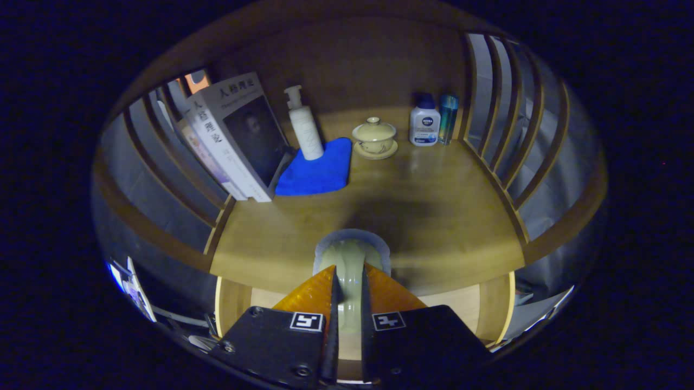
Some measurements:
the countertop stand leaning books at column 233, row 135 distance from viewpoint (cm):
19
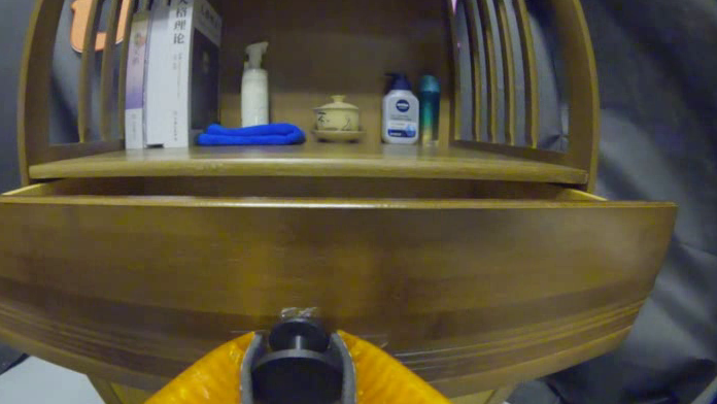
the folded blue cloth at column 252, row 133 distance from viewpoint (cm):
40
